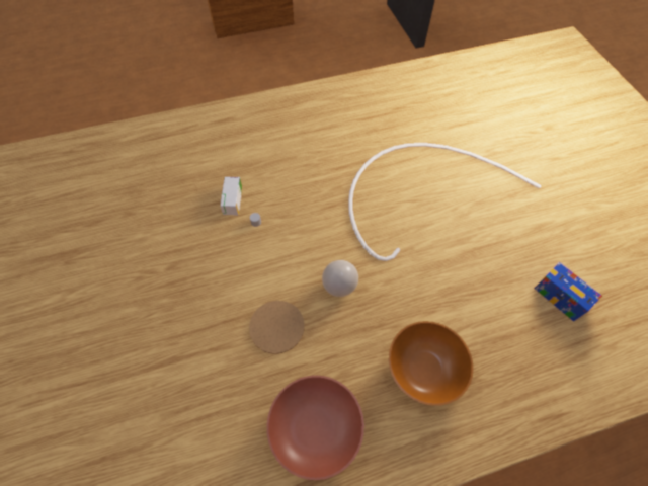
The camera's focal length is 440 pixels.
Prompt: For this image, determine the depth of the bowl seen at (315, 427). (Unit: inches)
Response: 25.6 inches

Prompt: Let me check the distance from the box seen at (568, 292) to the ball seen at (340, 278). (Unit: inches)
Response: 14.8 inches

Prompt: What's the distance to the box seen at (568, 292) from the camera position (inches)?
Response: 28.2 inches

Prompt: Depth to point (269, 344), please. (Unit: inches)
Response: 28.1 inches

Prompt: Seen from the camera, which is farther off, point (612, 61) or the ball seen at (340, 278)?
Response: point (612, 61)

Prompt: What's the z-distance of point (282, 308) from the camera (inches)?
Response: 29.4 inches

